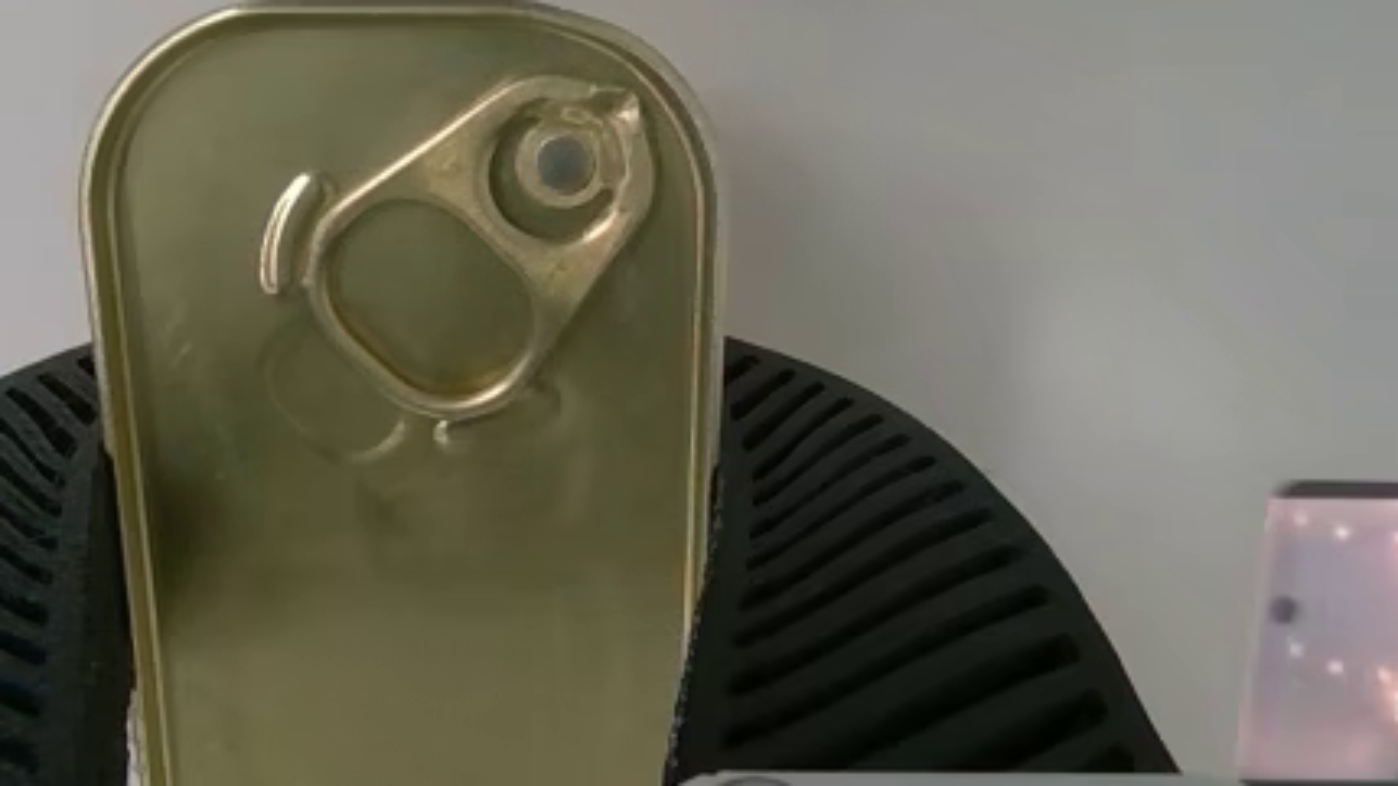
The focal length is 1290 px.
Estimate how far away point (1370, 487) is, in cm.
19.4
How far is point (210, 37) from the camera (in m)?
0.10
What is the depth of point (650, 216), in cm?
10.0
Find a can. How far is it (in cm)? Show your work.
Pixel: (402, 242)
Opposite edges: (122, 503), (705, 503)
Size in the image = 705 − 122 = 583 px
Physical size ≈ 4.8 cm
Distance = focal length × physical size / size in the image = 1290 × 4.8 / 583 = 10.6 cm
